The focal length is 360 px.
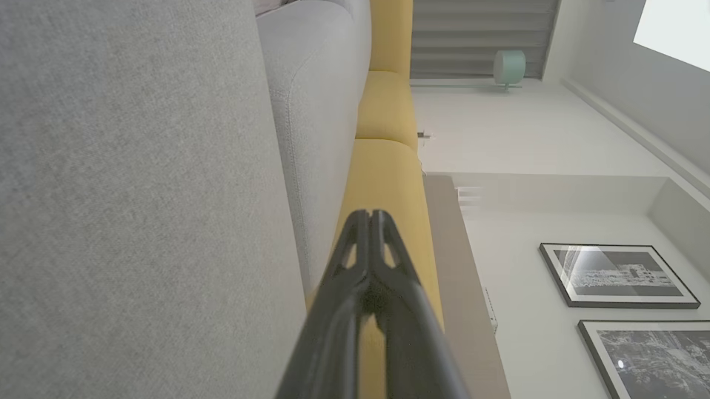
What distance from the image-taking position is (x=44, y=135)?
5.22 inches

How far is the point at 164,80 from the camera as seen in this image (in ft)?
0.650

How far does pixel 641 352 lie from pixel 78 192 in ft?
6.337

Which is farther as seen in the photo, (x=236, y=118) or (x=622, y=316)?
(x=622, y=316)

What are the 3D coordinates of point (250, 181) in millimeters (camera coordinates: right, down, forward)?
(-91, -16, 319)

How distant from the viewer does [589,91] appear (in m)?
3.230

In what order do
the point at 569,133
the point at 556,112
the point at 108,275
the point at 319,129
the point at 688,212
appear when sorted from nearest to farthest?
1. the point at 108,275
2. the point at 319,129
3. the point at 688,212
4. the point at 569,133
5. the point at 556,112

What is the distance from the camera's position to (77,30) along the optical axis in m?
0.143

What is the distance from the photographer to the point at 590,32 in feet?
10.576

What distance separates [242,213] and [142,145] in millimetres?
129

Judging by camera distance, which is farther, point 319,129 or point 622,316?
point 622,316

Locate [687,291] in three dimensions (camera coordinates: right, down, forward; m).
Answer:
(1.630, 0.454, 1.677)

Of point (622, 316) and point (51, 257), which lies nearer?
point (51, 257)

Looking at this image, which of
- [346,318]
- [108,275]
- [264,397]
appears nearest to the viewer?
[346,318]

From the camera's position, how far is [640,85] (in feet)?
8.533

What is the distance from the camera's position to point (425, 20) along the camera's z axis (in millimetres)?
3466

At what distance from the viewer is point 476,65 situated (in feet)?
11.988

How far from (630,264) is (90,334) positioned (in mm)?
2306

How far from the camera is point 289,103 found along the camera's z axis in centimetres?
63.5

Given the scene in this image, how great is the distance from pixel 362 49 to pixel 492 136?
1227mm

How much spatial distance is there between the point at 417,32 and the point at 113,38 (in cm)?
379.1

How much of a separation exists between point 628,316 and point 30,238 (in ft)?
6.738

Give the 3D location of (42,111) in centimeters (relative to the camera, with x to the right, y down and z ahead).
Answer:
(-11.4, -3.2, 13.1)
